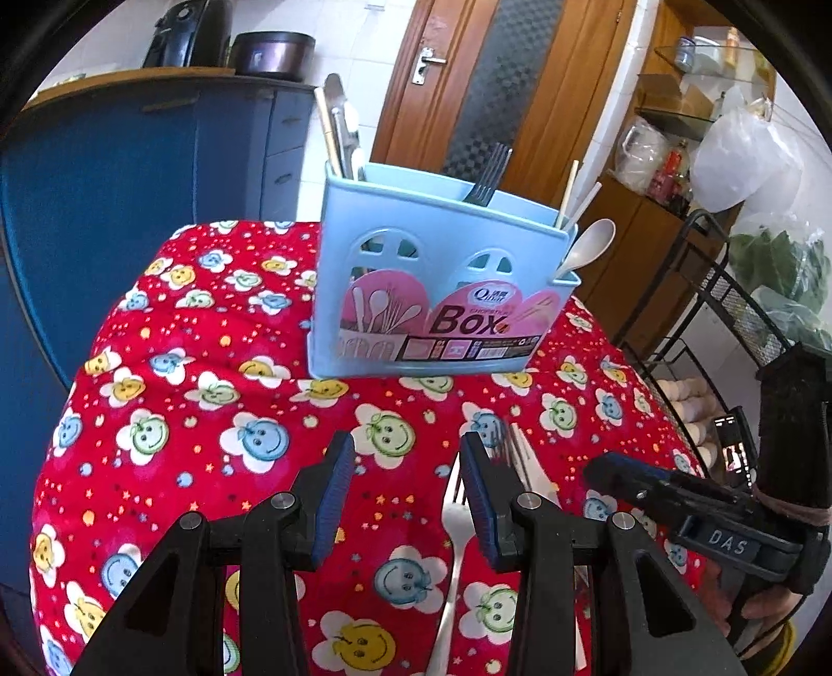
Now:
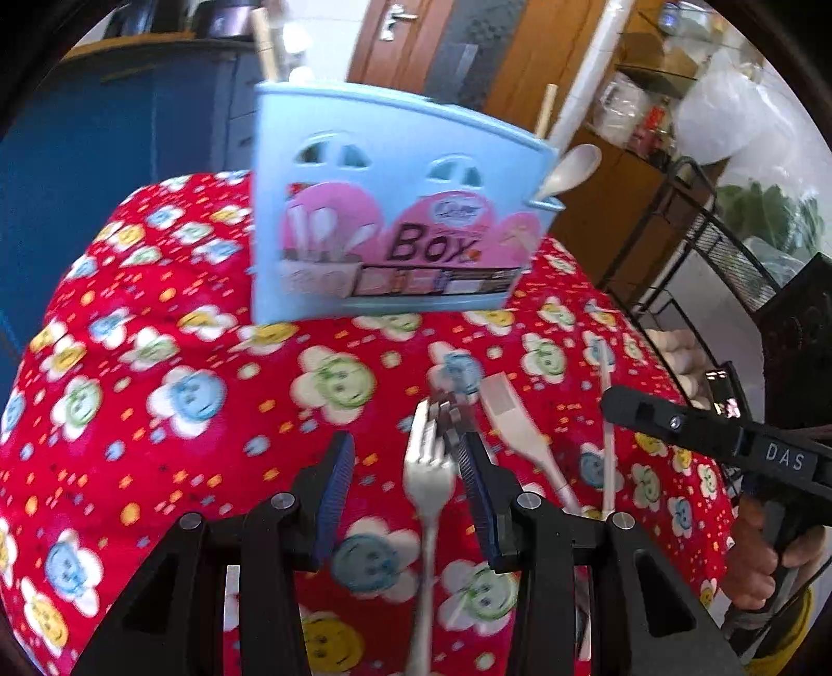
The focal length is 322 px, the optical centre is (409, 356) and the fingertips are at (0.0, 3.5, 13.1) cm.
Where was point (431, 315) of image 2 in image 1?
[464, 378]
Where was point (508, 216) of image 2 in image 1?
[533, 294]
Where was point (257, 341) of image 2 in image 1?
[313, 395]
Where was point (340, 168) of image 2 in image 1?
[393, 257]
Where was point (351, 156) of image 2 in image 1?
[403, 248]
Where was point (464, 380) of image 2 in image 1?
[488, 435]
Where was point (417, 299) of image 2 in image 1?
[452, 364]
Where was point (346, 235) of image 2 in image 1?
[396, 313]
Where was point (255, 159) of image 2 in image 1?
[321, 241]
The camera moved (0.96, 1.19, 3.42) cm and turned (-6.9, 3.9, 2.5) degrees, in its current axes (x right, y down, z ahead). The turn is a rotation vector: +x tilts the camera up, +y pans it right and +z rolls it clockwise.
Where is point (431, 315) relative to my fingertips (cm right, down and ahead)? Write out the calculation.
In image 1: (464, 378)
Lens distortion: small
With the camera's turn undone = (464, 378) rotated by (6.9, -3.9, -2.5) degrees = (442, 337)
Shift in y = 337 - 315 = 22 px
Pixels from centre = 337 - 356 = -19 px
Depth = (focal length × move down - pixels from centre × move ahead) / shift = (322 × 1.19 - (-19) × 3.42) / 22 = (383.18 - (-64.98)) / 22 = 448.16 / 22 = 20.4 cm
Right of the camera = (x - centre x) × depth / focal length = (431 - 409) × 20.4 / 322 = 1.4 cm
Down from the camera = (y - centre y) × depth / focal length = (315 - 356) × 20.4 / 322 = -2.6 cm
From the fingertips = (right, down, depth) - fingertips = (1.4, -2.6, 20.4) - (0.0, 3.5, 13.1) = (1.4, -6.1, 7.3) cm
If I closed now, would that point be between the fingertips? no
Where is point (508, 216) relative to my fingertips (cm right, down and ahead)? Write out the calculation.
In image 1: (533, 294)
Lens distortion: too large to triangulate
Depth by eye ≈ 17.0 cm
Right of the camera ≈ 5.8 cm
Down from the camera ≈ -8.2 cm
From the fingertips = (right, down, depth) - fingertips = (5.8, -8.2, 17.0) - (0.0, 3.5, 13.1) = (5.8, -11.7, 3.9) cm
If I closed now, would that point be between the fingertips? no
